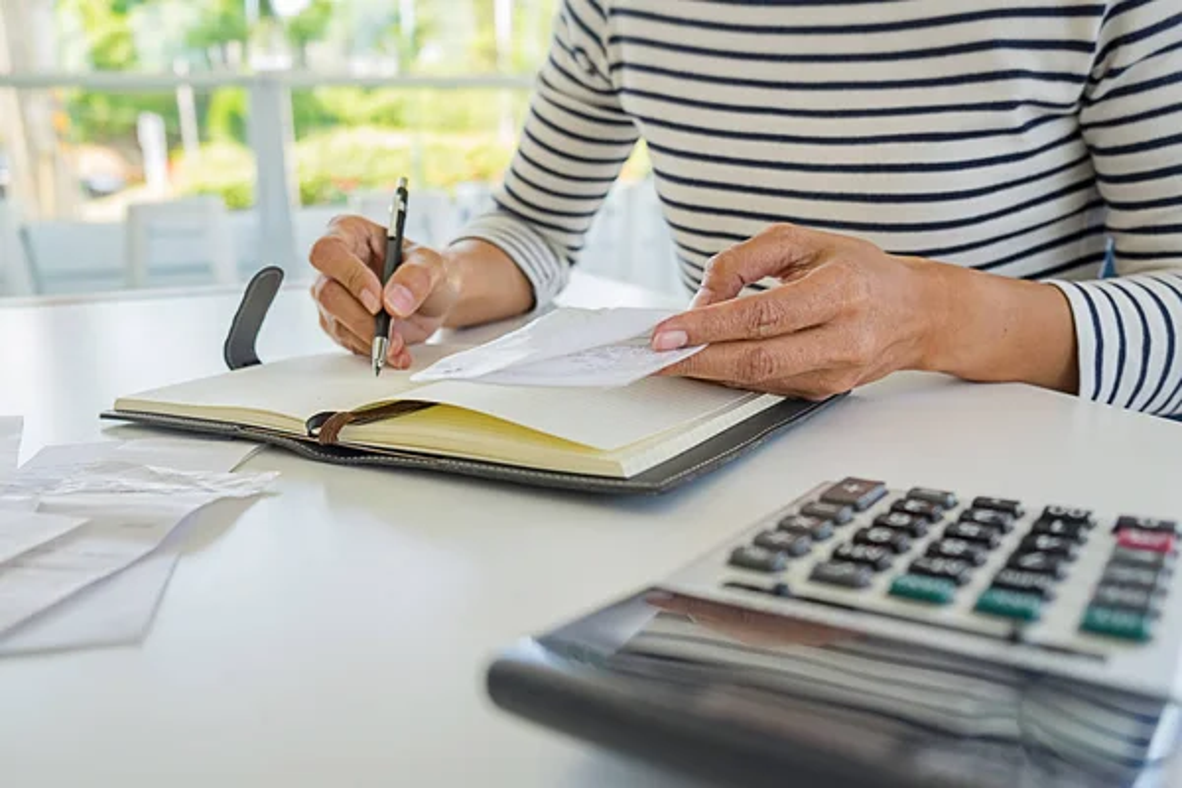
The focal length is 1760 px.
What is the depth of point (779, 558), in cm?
50.3
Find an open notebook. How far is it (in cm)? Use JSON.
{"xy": [463, 410], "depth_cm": 66.4}
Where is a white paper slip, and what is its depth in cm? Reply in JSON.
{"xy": [546, 341], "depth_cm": 68.0}
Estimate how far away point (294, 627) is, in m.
0.52
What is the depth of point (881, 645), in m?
0.46
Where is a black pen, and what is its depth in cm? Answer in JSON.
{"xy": [391, 270], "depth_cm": 86.6}
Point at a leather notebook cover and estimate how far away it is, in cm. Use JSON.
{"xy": [473, 467], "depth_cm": 63.0}
